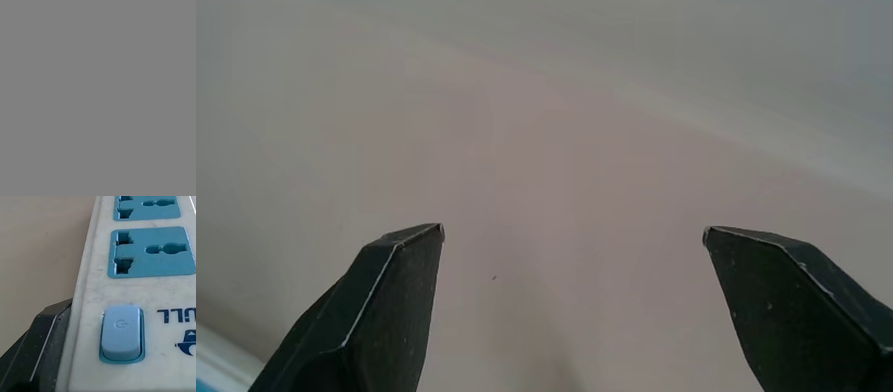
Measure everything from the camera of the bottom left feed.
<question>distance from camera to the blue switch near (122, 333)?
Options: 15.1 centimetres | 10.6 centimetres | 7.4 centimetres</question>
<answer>7.4 centimetres</answer>
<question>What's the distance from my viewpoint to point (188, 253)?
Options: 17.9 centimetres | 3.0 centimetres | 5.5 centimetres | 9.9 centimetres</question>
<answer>9.9 centimetres</answer>
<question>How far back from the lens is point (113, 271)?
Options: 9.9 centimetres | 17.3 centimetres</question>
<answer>9.9 centimetres</answer>
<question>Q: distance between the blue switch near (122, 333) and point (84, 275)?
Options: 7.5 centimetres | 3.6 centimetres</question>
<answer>3.6 centimetres</answer>
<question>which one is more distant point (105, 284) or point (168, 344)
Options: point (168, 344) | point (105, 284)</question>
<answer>point (105, 284)</answer>
